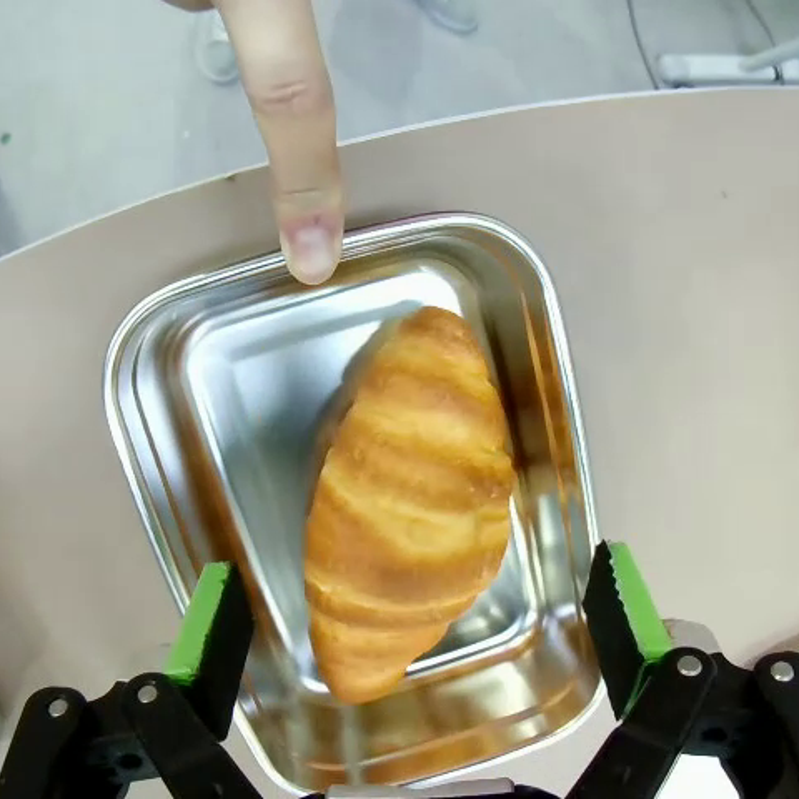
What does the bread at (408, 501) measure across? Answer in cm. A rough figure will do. 6 cm
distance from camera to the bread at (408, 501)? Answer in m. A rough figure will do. 0.18 m
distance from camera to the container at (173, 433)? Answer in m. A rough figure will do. 0.19 m
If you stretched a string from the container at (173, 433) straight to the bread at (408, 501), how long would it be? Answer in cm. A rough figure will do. 8 cm
